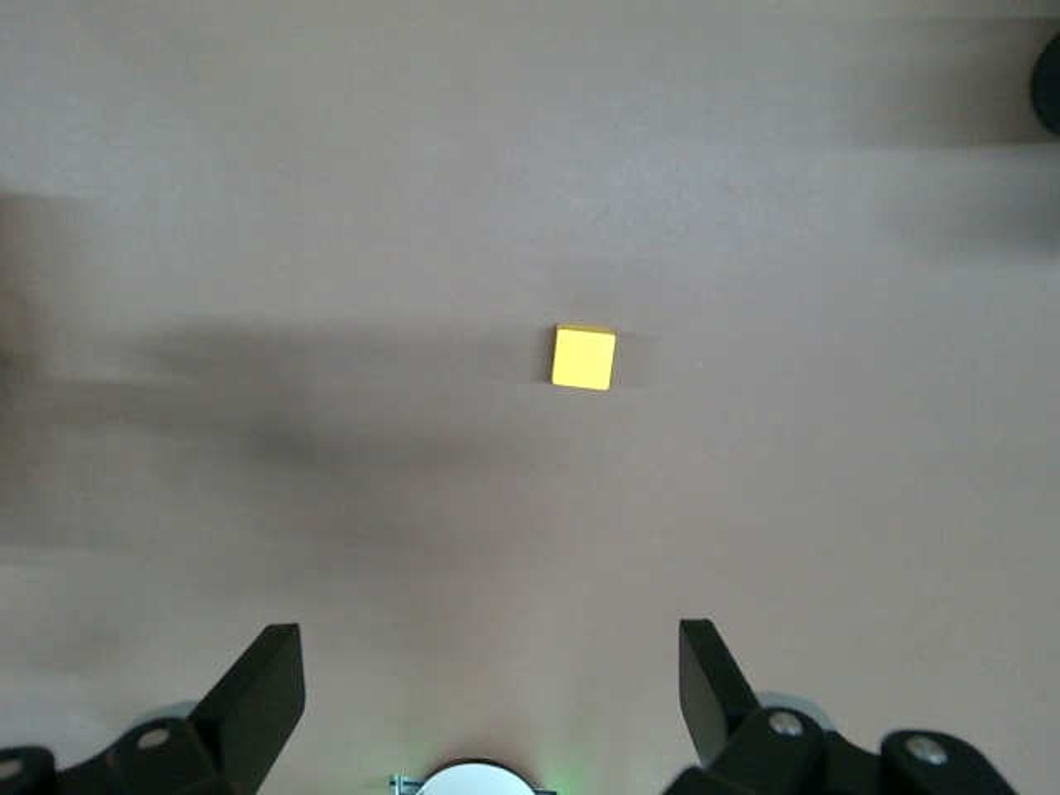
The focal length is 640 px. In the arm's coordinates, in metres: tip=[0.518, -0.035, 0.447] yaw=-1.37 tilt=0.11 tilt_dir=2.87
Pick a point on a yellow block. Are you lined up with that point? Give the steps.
Yellow block: pixel (583, 360)
Spot straight below the gripper: (541, 363)
Gap right in the image ≈ 0.039 m
Gap up in the image ≈ 0.009 m
Image right, in the arm's axes = (cos(yaw), sin(yaw)) = (cos(-1.37), sin(-1.37)) = (0.199, -0.980)
Image up, in the arm's axes = (-sin(yaw), cos(yaw)) = (0.980, 0.199)
Move = gap right × image right + gap up × image up = 0.039 × (0.199, -0.980) + 0.009 × (0.980, 0.199) = (0.017, -0.036) m
Target = tip + move = (0.518, -0.035) + (0.017, -0.036) = (0.535, -0.071) m
Distance to move = √(0.017² + (-0.036)²) = 0.040 m
Lined up (within 0.02 m)? 0.040 ≥ 0.02, so no
